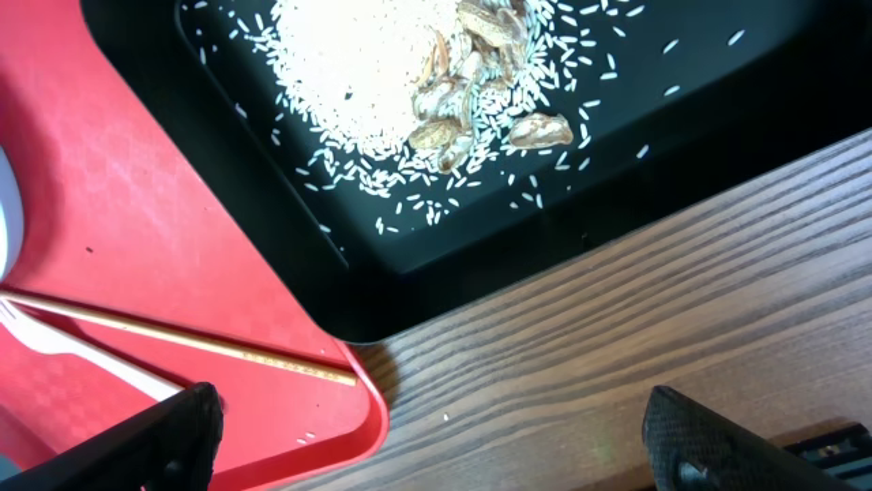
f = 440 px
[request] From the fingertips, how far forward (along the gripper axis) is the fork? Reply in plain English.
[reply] I'd say 16.1cm.
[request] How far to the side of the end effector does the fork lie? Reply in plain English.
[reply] Approximately 25.4cm left.
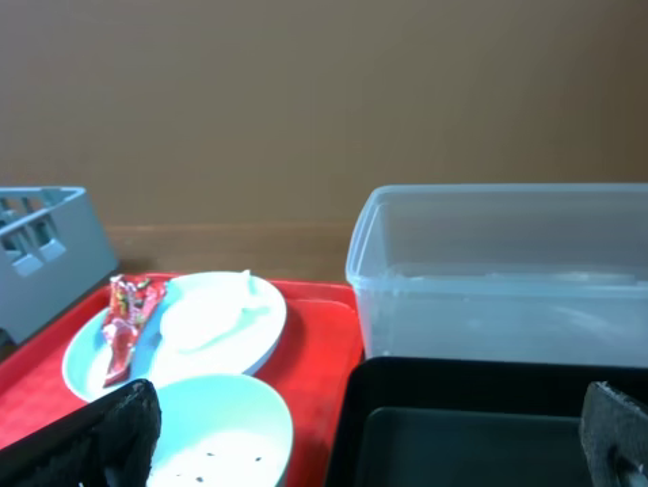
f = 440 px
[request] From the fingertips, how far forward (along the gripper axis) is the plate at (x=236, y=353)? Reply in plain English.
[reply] I'd say 22.5cm.
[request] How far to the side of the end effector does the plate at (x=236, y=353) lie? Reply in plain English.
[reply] Approximately 11.4cm left.
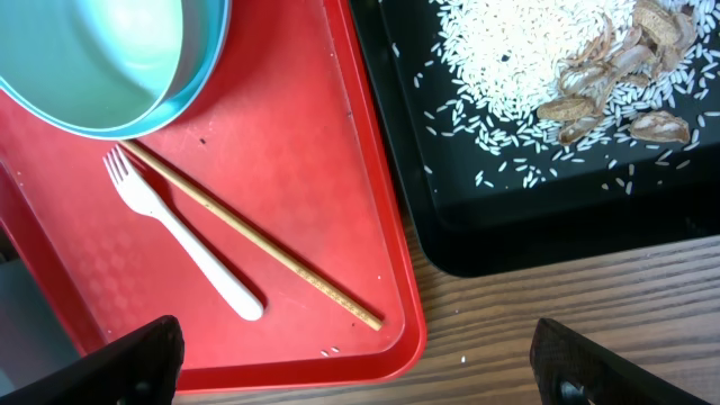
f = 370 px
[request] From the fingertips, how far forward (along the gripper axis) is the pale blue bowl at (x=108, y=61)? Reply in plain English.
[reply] I'd say 16.6cm.
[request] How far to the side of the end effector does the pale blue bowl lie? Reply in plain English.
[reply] Approximately 15.4cm left.
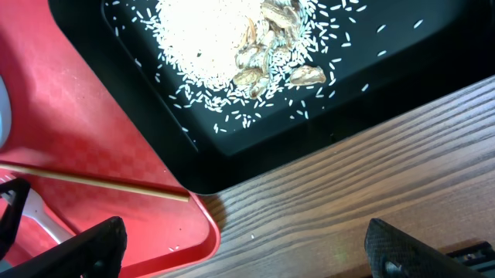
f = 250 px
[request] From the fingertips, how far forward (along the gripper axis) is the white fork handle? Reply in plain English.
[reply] I'd say 16.3cm.
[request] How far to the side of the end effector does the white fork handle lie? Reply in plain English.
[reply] Approximately 23.8cm left.
